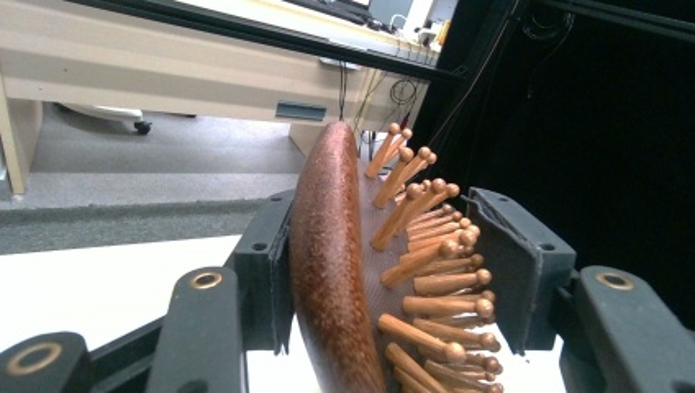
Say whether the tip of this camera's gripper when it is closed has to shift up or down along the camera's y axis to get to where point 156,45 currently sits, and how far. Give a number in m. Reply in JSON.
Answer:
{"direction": "up", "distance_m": 0.469}

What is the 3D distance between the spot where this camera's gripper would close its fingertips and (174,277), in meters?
0.269

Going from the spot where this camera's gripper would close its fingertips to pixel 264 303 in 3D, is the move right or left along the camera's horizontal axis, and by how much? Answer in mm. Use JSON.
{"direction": "left", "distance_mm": 27}

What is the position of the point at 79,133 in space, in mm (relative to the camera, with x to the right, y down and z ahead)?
(-1145, -270, 1503)

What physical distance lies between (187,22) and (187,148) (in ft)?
3.199

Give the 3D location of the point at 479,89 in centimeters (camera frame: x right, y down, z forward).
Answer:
(46.8, -38.5, 126.6)

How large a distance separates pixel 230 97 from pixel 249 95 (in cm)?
7.1

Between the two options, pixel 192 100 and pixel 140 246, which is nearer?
pixel 140 246

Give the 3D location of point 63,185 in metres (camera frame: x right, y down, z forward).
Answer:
(-0.994, -0.038, 1.229)

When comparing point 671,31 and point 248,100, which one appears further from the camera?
point 248,100

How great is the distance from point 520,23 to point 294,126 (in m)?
1.249

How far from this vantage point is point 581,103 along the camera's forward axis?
1.143 m

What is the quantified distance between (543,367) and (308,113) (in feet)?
4.209

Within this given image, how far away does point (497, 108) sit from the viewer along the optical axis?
4.353 ft

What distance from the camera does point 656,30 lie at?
90.4cm

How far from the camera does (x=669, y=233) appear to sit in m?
0.963

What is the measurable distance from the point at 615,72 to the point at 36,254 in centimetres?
136.3

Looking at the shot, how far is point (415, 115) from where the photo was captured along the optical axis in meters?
1.647

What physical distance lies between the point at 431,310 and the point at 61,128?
1.897 meters

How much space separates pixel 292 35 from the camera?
91.8 cm

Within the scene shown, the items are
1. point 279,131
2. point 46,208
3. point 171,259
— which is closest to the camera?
point 171,259

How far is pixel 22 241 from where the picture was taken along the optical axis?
1010 millimetres

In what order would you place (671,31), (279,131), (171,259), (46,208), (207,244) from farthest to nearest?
1. (279,131)
2. (46,208)
3. (671,31)
4. (207,244)
5. (171,259)

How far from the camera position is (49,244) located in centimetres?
103.0

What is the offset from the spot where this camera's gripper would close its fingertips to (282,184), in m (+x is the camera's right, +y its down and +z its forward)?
(-0.315, -0.066, 1.551)

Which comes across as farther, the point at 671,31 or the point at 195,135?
the point at 195,135

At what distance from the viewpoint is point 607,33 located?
1.063 meters
